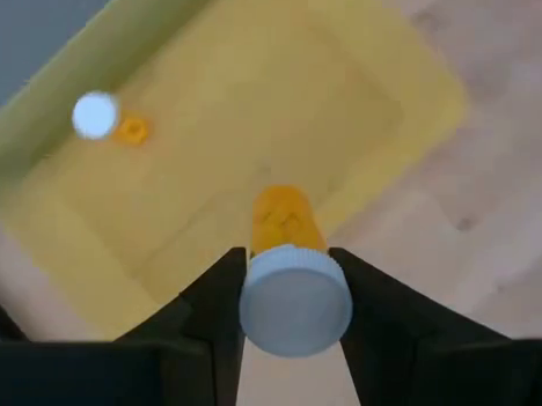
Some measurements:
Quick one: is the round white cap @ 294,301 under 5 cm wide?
yes
